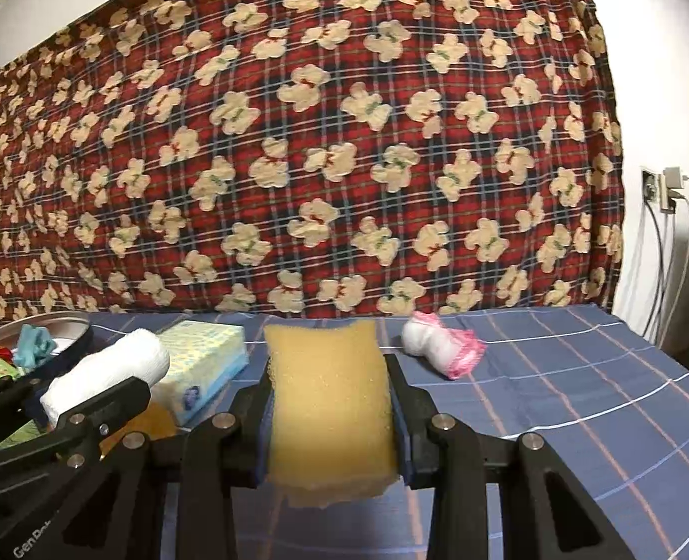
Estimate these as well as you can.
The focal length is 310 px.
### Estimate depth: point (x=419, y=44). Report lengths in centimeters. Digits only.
38

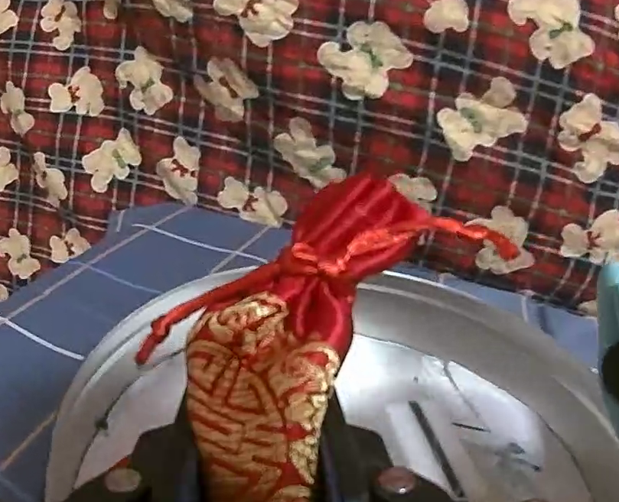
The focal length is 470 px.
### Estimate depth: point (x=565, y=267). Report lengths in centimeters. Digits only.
41

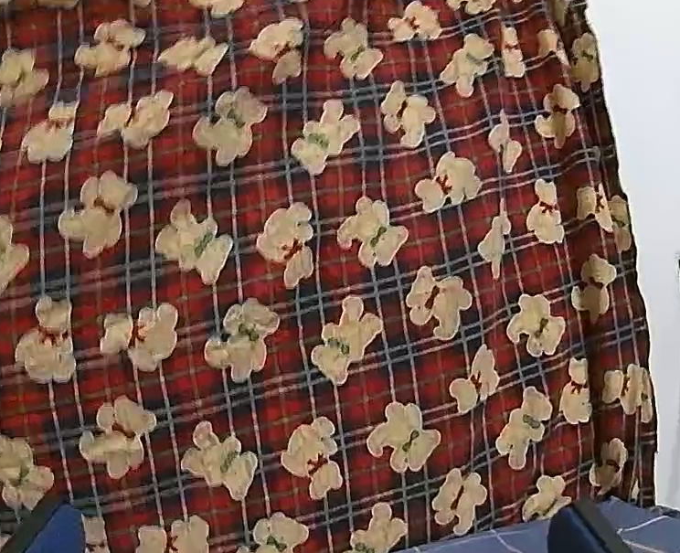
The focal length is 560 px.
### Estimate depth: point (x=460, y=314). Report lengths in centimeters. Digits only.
59

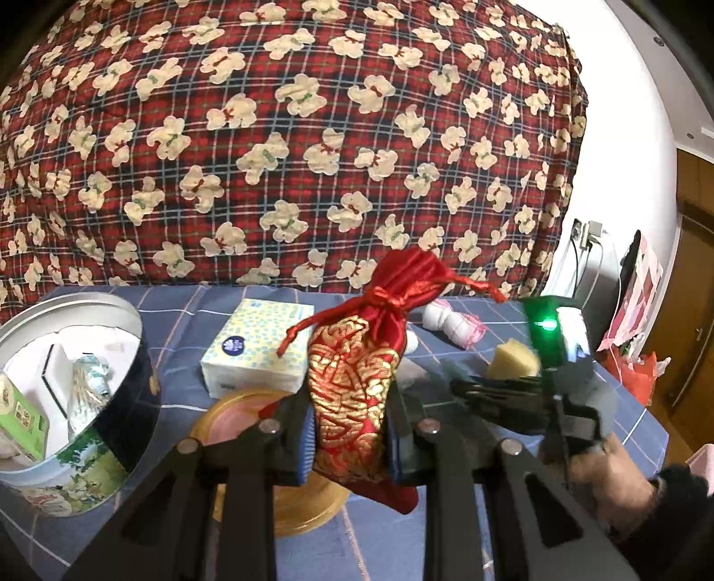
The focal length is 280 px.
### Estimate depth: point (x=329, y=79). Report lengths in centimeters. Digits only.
31

